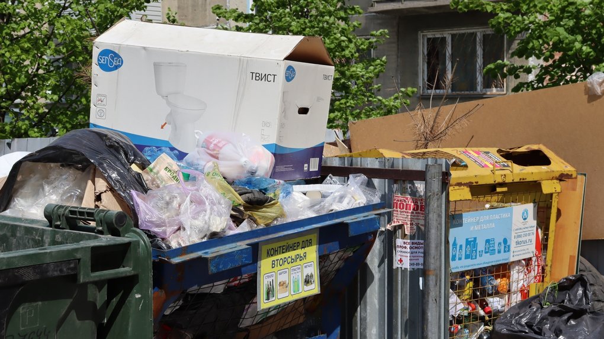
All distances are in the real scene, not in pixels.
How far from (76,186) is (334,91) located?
5910 mm

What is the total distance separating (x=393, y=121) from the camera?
5.78 m

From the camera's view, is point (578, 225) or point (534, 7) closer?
point (578, 225)

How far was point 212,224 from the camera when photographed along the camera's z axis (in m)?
2.25

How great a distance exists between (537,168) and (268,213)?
7.49ft

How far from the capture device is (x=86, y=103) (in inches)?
313

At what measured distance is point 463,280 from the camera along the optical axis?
363 cm

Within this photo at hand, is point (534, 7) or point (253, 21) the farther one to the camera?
point (253, 21)

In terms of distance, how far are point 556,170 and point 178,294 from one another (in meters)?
3.01

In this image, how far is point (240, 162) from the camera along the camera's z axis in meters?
2.85

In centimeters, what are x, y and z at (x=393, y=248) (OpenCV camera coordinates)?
(48, 41, 312)

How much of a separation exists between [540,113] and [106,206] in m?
4.20

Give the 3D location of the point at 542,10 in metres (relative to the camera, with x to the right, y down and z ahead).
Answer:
(2.60, -1.72, 6.48)

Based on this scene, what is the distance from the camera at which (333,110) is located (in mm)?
7742

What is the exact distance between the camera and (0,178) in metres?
2.87

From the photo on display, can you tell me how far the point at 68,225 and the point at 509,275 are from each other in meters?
2.93

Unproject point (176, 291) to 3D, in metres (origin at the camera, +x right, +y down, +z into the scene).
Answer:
(-0.42, 0.41, 2.03)

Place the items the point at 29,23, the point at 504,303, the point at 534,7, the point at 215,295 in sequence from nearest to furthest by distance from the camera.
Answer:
the point at 215,295 → the point at 504,303 → the point at 534,7 → the point at 29,23

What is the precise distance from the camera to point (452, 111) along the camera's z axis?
561 cm

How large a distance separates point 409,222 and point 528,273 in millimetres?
1424

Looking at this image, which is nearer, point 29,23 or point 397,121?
point 397,121

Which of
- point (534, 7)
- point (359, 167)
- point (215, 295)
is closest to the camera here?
point (215, 295)

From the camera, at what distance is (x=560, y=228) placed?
429 cm
